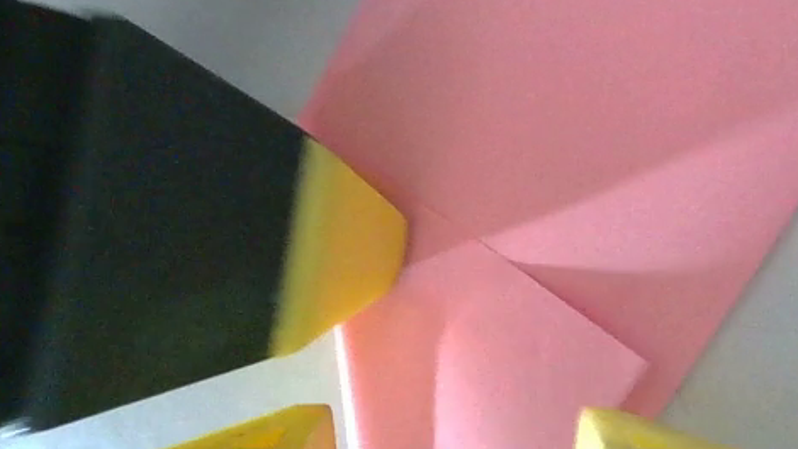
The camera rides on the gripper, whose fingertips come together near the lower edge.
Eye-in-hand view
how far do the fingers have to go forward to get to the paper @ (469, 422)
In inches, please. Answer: The paper @ (469, 422) lies ahead of the gripper tips, along the gripper axis, by 1.3 inches.
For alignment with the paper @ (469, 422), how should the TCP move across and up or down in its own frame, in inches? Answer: In the gripper frame, pointing the fingers straight at the paper @ (469, 422) calls for a shift of 0.1 inches right and 1.2 inches down.
